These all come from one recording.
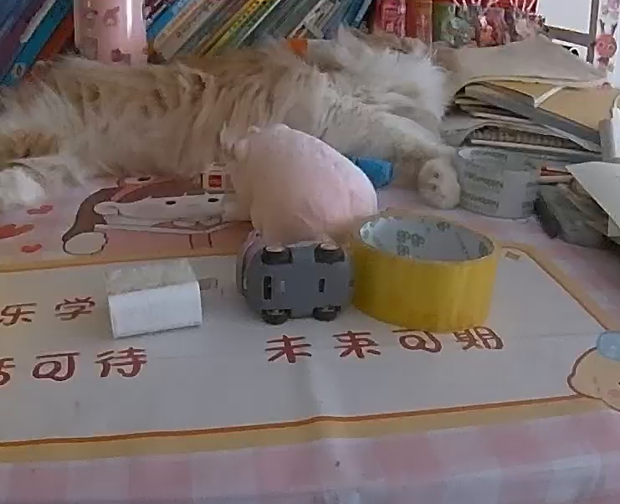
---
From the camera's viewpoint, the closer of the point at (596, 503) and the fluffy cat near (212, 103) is the point at (596, 503).
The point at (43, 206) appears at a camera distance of 52 cm.
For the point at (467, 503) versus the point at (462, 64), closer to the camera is the point at (467, 503).
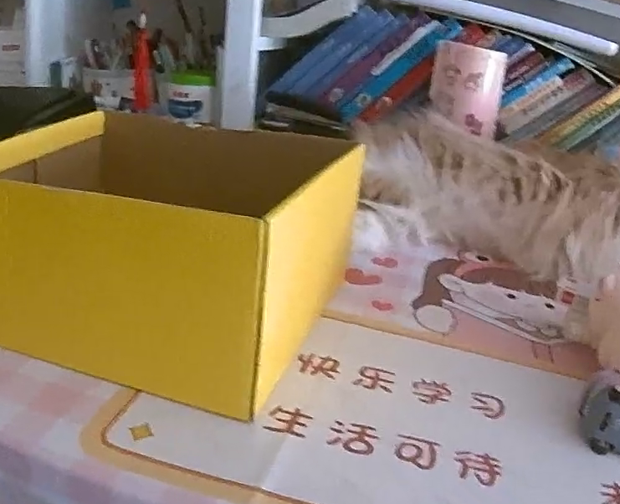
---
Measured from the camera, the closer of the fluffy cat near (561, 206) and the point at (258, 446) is the point at (258, 446).
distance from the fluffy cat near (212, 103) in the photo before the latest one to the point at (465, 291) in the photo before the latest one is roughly 33 cm
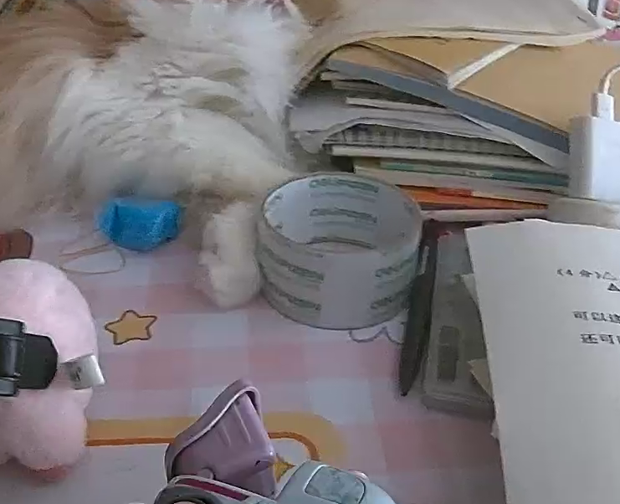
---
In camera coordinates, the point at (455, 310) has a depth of 29 cm.
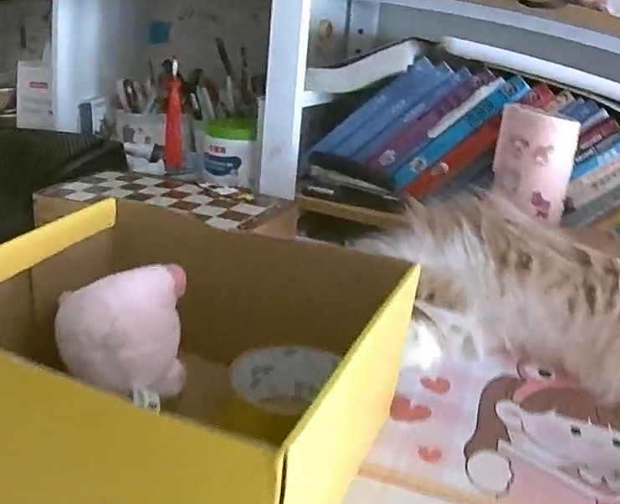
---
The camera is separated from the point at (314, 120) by 77 cm.
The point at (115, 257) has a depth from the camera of 46 cm.
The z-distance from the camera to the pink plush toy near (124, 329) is 33 cm.
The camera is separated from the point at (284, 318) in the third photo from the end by 34 cm.
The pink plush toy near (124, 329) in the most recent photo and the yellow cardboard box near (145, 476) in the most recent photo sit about 12 cm from each other.
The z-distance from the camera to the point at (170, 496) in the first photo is 22 cm.
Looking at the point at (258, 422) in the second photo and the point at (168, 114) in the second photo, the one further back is the point at (168, 114) in the second photo.
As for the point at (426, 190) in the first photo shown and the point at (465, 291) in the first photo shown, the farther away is the point at (426, 190) in the first photo shown.
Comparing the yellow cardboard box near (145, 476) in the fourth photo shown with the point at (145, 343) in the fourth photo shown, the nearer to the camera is the yellow cardboard box near (145, 476) in the fourth photo shown.
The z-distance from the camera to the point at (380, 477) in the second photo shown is 30 cm.
